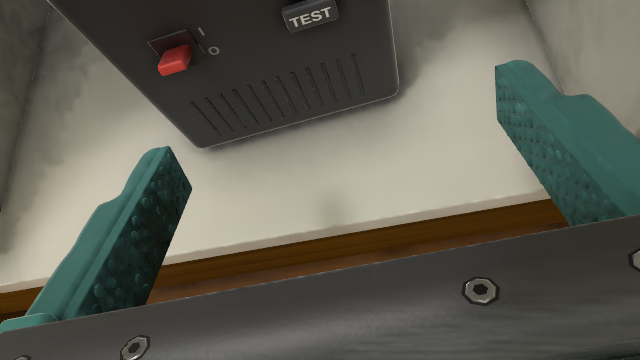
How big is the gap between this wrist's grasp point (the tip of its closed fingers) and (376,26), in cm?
10.8

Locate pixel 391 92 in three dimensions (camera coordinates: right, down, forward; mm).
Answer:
(47, -57, 288)

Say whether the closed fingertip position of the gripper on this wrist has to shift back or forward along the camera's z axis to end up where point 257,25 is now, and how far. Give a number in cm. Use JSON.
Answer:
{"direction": "forward", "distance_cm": 6.9}

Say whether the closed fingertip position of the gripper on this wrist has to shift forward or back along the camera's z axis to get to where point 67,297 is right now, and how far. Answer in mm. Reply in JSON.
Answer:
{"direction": "back", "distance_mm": 52}

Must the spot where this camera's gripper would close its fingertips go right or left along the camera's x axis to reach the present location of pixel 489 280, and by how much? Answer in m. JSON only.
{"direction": "right", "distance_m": 0.019}

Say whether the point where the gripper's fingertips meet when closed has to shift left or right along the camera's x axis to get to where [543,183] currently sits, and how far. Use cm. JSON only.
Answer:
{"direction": "right", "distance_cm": 5.5}

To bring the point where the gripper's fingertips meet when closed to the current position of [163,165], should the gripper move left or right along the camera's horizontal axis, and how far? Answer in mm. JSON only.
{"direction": "left", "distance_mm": 56}

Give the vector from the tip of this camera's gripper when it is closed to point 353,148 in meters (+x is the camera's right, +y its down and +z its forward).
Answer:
(0.019, -0.005, 0.142)

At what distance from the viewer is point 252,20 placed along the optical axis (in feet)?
0.71

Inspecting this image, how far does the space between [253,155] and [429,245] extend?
15.7 centimetres

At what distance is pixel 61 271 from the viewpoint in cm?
10.9

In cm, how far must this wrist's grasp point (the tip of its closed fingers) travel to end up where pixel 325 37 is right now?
10.3

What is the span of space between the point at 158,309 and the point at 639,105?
21.7 cm

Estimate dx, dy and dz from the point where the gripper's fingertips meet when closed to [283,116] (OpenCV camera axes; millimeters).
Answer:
(-27, -25, 139)

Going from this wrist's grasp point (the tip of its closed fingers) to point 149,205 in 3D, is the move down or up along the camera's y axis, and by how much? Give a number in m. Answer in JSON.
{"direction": "down", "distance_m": 0.024}

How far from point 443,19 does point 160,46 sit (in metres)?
0.20

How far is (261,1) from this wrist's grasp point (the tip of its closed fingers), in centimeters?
9.4

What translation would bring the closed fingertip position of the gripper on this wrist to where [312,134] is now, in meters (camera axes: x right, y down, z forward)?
(-0.009, -0.015, 0.154)

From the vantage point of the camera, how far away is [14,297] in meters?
0.37

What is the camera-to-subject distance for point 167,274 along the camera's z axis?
13.98 inches
